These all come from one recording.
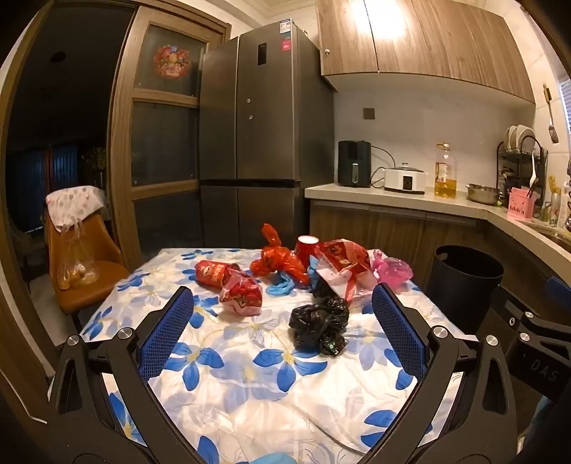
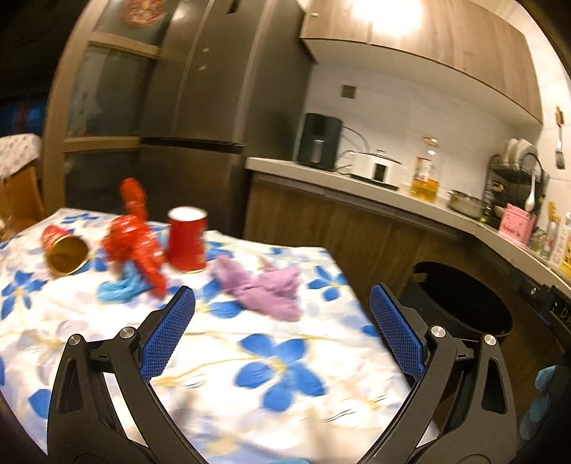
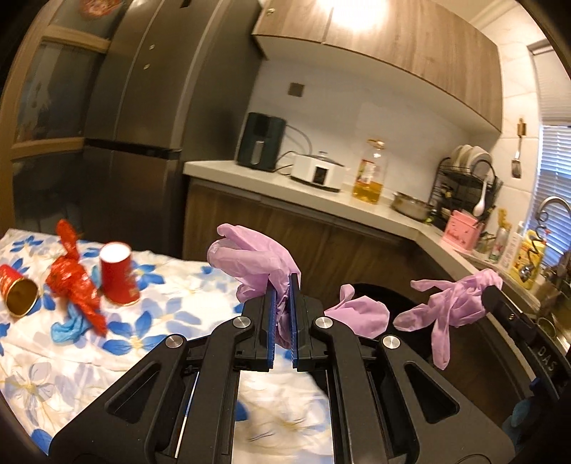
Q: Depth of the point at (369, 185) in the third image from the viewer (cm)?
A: 105.6 cm.
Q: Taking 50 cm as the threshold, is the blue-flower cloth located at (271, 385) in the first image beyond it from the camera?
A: No.
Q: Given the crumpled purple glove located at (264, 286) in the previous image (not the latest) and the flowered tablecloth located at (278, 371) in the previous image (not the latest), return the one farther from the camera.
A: The crumpled purple glove.
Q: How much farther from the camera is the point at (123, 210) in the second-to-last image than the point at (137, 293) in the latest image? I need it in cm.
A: 81.8 cm.
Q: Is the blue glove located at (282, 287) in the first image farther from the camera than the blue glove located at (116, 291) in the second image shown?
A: Yes.
